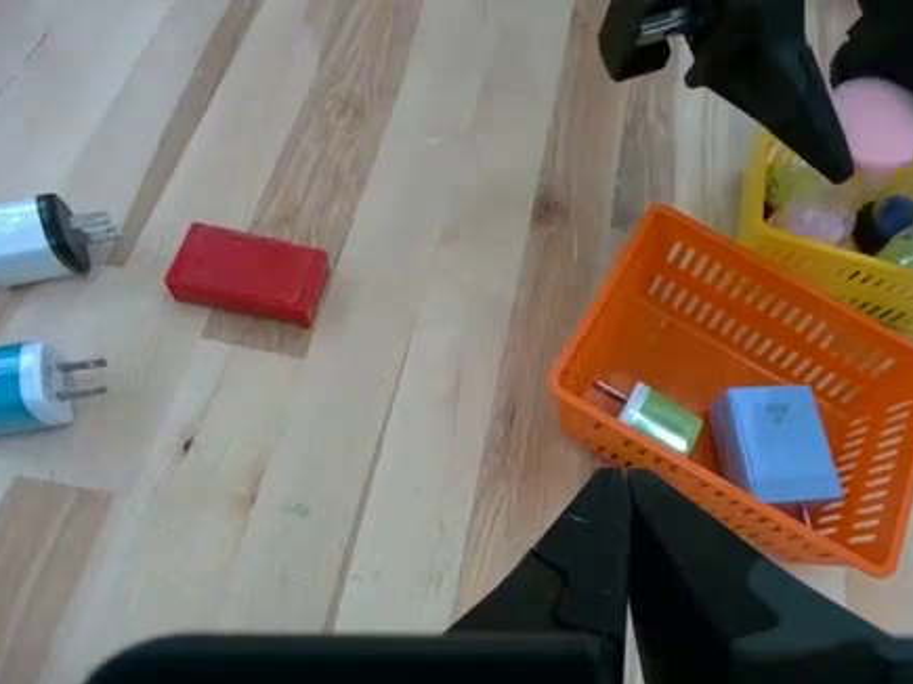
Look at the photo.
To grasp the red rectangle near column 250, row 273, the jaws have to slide left.
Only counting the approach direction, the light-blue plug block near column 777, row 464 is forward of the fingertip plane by 17.3 cm.
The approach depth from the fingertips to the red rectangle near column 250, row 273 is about 20.5 cm.
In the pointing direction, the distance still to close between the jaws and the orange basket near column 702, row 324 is 24.5 cm.
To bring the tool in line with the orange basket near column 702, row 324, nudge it right.
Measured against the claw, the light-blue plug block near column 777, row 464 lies right.
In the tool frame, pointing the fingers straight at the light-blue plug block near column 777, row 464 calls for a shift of 8.5 cm right and 8.3 cm down.
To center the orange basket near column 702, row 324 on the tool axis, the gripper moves 6.2 cm right and 4.0 cm down.
